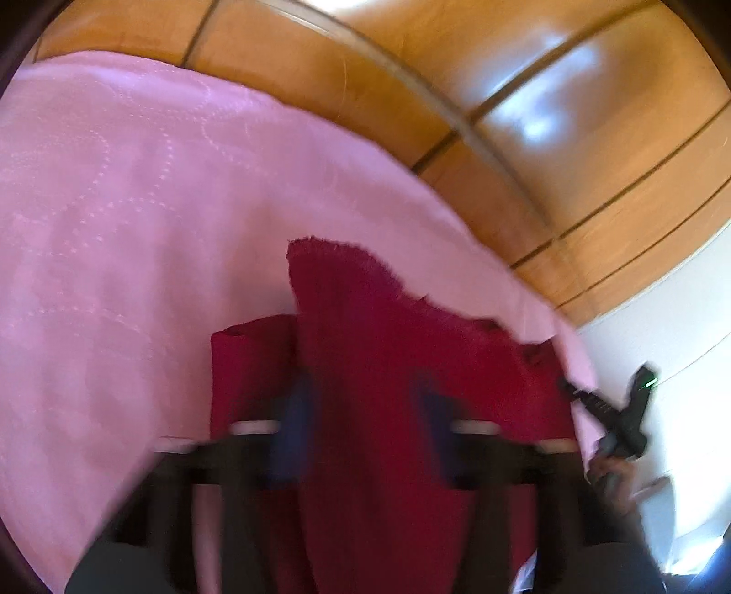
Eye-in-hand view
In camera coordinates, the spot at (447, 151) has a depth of 37 cm.
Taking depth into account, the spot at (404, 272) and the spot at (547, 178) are 39 cm apart.
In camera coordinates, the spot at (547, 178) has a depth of 40 cm.
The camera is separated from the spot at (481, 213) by 48 cm.
